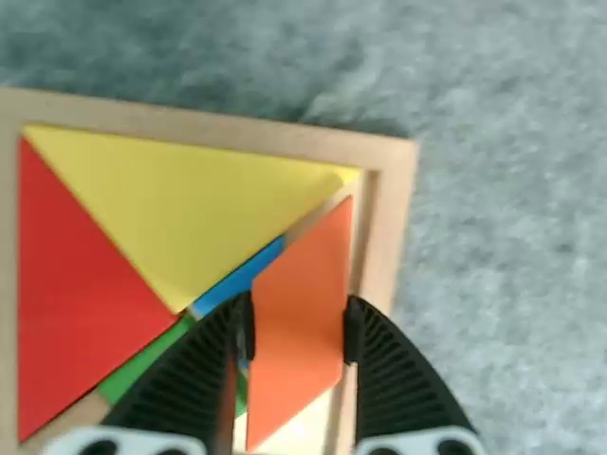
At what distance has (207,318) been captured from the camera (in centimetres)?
10.5

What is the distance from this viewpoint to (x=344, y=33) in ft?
0.41

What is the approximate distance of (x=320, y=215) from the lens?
12.4cm

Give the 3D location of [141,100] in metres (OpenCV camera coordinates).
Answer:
(-0.052, -0.039, 0.129)

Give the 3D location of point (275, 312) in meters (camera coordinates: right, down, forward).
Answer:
(-0.010, 0.023, 0.117)

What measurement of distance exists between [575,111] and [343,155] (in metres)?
0.07

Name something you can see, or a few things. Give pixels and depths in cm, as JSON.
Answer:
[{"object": "orange parallelogram", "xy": [303, 266], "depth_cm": 11.6}]

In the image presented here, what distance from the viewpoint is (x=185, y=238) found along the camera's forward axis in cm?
12.6

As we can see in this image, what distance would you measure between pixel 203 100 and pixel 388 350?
8.9cm

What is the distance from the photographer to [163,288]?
0.13 m

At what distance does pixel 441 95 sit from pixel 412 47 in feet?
0.05

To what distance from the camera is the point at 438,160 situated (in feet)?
0.42

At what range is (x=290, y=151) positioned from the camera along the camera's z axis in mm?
123

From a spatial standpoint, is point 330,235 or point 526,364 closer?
point 330,235

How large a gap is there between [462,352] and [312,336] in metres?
0.05

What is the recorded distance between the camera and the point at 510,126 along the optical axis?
0.13 meters
